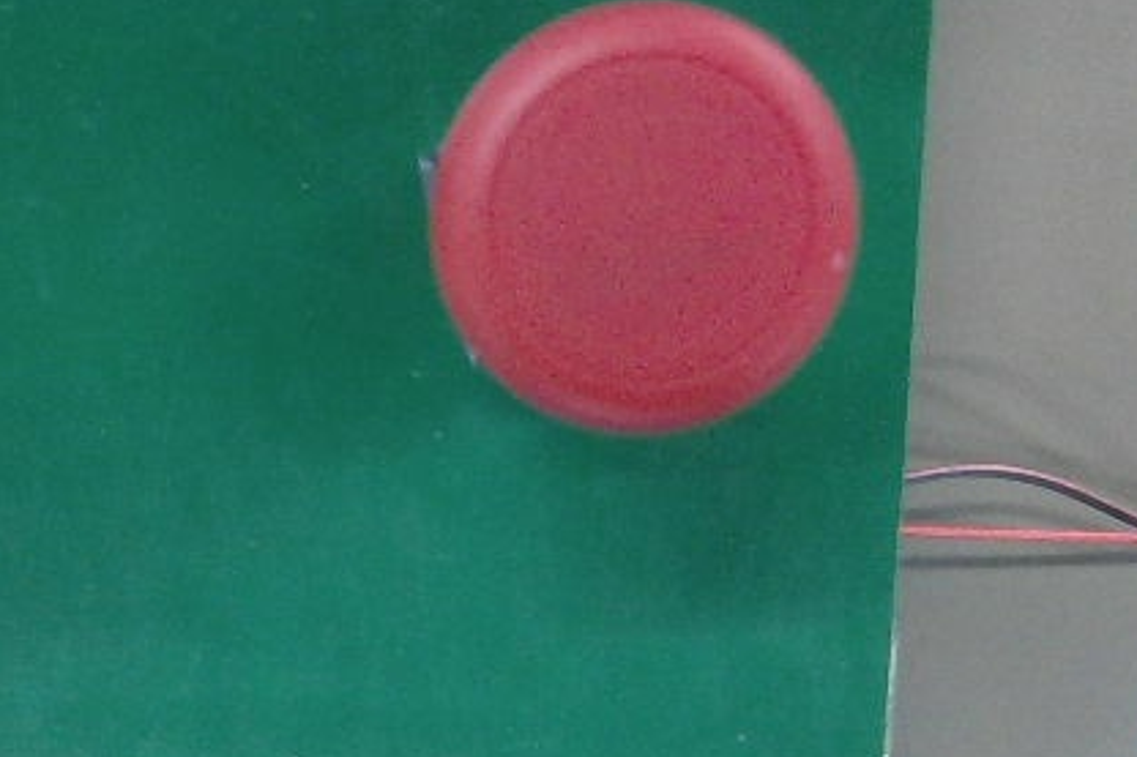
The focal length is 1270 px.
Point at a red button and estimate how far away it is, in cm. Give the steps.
Pixel: (649, 217)
Opposite edges: (643, 1), (643, 433)
Apparent span = 433 - 1 = 432 px
Actual span: about 5.5 cm
Distance = focal length * actual span / apparent span = 1270 * 5.5 / 432 = 16.2 cm
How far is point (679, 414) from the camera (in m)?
0.164
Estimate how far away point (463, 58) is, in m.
0.178
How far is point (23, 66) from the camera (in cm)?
17.4
